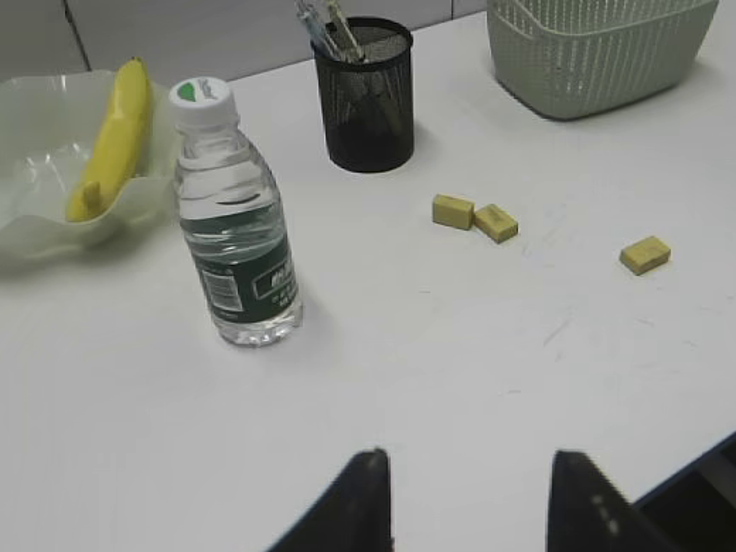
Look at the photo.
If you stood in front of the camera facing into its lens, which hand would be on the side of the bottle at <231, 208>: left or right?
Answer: Right
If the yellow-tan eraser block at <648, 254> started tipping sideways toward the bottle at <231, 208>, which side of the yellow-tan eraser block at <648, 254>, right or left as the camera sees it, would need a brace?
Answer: Left
